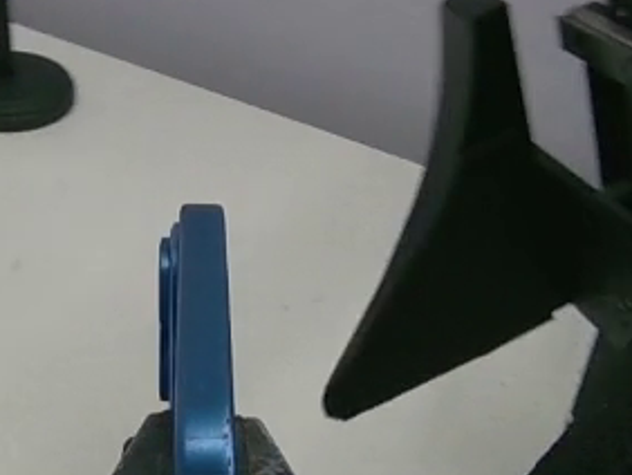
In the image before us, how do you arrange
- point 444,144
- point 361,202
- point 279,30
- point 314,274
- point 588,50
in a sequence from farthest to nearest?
point 279,30
point 361,202
point 314,274
point 444,144
point 588,50

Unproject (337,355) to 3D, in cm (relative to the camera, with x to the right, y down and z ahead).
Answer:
(1.2, 7.2, 53.6)

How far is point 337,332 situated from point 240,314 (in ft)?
0.201

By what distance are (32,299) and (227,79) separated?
35.2 cm

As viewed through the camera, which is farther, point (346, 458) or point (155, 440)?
point (346, 458)

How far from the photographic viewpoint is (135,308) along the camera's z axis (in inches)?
21.18

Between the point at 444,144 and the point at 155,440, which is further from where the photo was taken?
the point at 444,144

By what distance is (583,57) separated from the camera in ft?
0.707

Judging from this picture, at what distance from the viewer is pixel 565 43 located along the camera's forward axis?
8.69 inches

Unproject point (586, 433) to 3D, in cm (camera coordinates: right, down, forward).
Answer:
(5.5, 4.1, 18.5)

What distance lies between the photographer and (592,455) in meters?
0.181

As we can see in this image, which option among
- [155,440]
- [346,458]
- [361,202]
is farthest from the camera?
[361,202]

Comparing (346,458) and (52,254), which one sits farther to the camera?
(52,254)

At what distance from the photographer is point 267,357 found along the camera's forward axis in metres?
0.523

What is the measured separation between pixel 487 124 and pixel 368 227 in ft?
1.357

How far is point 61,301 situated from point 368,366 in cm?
32.2

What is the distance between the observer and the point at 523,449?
19.76 inches

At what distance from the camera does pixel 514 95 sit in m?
0.236

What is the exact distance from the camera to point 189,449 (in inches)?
4.25

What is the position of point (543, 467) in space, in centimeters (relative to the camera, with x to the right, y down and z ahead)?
(4.8, 4.9, 19.0)

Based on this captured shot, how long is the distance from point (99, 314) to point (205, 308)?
422mm

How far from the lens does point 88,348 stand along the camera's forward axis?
1.646ft

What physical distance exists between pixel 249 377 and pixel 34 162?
26.0 centimetres
